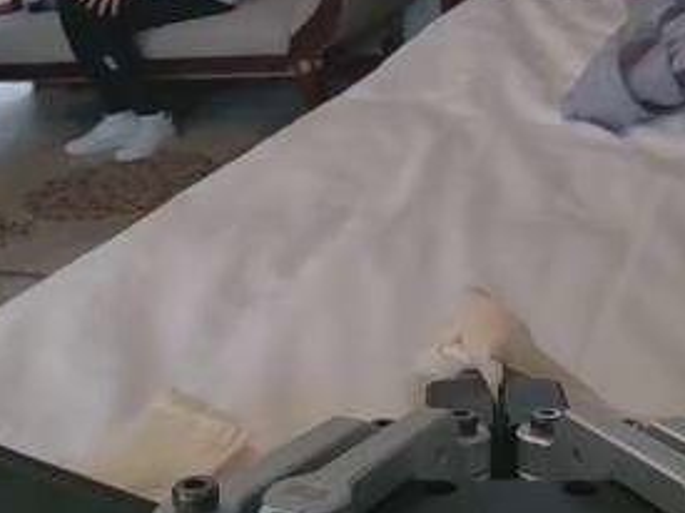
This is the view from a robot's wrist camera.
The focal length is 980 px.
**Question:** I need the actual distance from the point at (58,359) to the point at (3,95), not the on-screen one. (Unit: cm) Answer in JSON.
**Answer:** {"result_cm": 400.4}

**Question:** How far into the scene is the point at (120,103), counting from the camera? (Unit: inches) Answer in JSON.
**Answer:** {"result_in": 132.9}

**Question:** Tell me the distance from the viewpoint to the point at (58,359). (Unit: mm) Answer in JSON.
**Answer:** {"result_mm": 609}

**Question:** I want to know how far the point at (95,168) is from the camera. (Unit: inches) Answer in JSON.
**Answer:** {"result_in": 124.1}

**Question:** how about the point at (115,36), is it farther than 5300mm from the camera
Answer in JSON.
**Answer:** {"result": false}

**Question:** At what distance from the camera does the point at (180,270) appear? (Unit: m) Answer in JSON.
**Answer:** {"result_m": 0.697}

